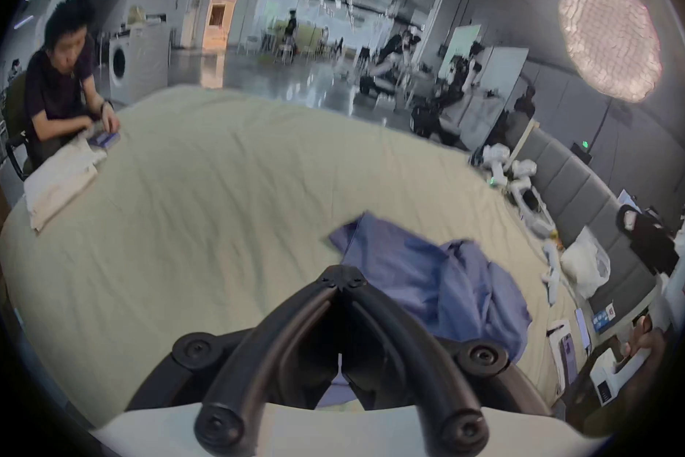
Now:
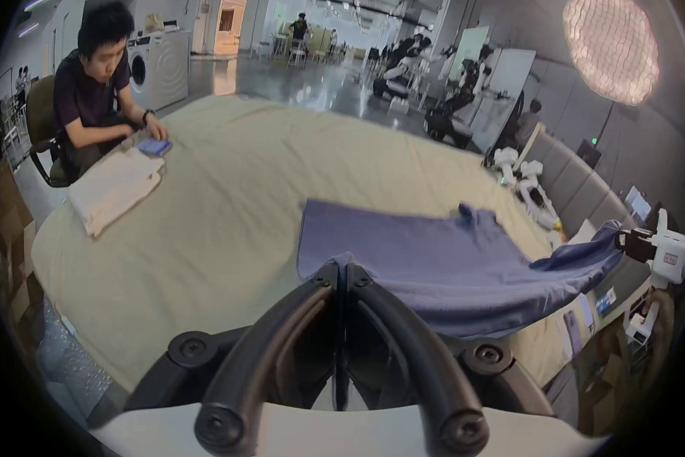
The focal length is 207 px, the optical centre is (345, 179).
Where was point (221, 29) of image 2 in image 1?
[211, 24]
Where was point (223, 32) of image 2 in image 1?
[213, 27]
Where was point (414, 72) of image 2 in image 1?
[403, 71]
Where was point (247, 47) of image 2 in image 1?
[235, 43]
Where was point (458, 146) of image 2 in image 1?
[444, 143]
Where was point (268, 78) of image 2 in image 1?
[255, 74]
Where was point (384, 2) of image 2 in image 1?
[377, 1]
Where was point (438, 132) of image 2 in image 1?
[425, 130]
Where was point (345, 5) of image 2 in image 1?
[337, 3]
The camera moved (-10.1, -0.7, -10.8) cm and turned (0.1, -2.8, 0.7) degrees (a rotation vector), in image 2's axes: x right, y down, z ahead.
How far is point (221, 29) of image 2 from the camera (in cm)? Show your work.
In image 1: (211, 24)
Lens distortion: too large to triangulate
Depth ≈ 477.5 cm
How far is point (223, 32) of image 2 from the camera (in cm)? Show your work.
In image 1: (213, 27)
Lens distortion: too large to triangulate
Depth ≈ 482.5 cm
